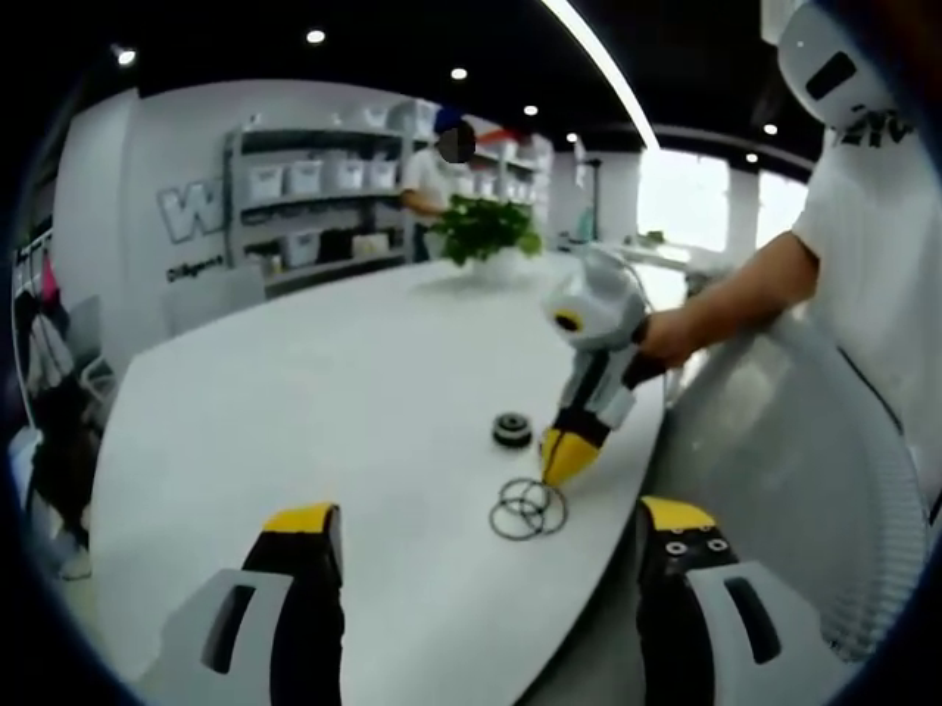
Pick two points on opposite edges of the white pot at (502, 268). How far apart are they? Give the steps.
True span ≈ 16.2 cm
Edge pixels: (471, 266), (520, 266)
Span in the image = 520 − 471 = 49 px
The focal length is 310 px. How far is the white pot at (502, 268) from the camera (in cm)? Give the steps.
Depth = focal length × true span ÷ span in the image = 310 × 16.2 ÷ 49 = 102.5 cm
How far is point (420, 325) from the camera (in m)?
0.65
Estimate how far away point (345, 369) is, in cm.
46.8
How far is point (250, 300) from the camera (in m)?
0.97
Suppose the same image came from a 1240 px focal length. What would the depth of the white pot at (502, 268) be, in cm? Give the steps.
Depth = focal length × true span ÷ span in the image = 1240 × 16.2 ÷ 49 = 410.0 cm
